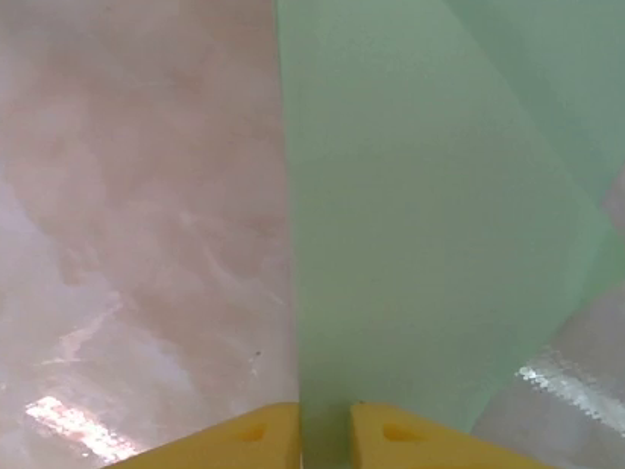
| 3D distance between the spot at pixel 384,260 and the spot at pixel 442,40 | 2 inches. |
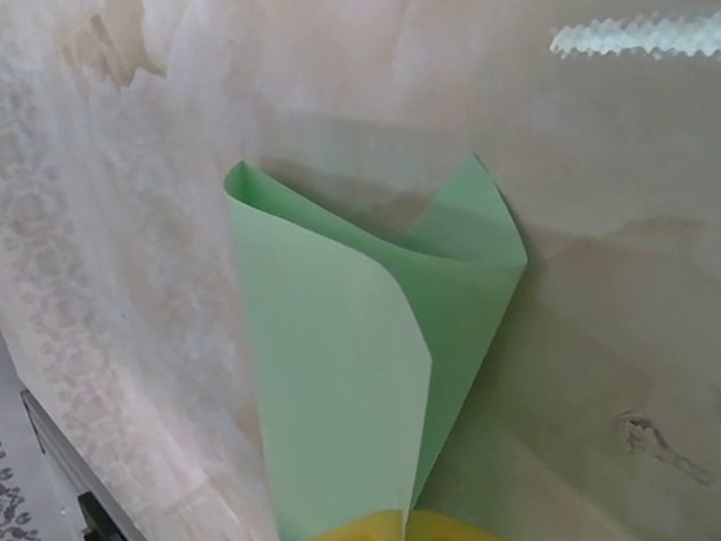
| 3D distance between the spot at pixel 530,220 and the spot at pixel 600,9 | 1 inch. |
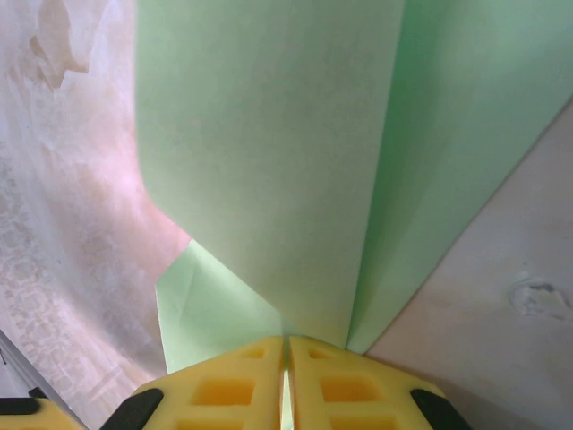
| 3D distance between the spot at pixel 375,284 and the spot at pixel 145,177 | 3 inches. |
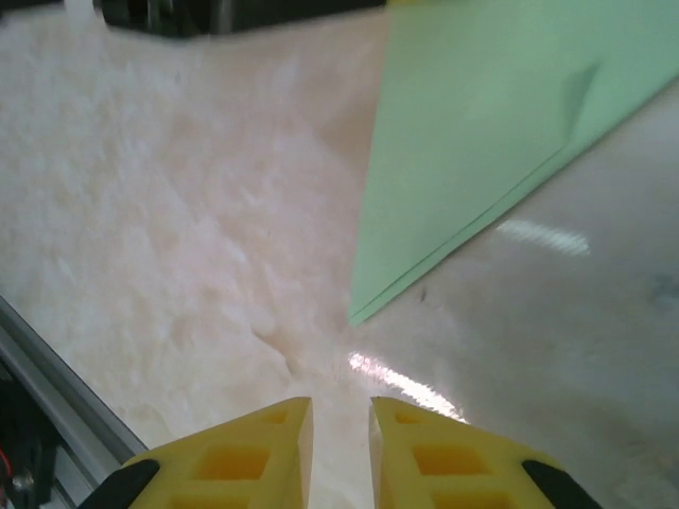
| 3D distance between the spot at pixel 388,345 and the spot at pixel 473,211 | 2 inches. |
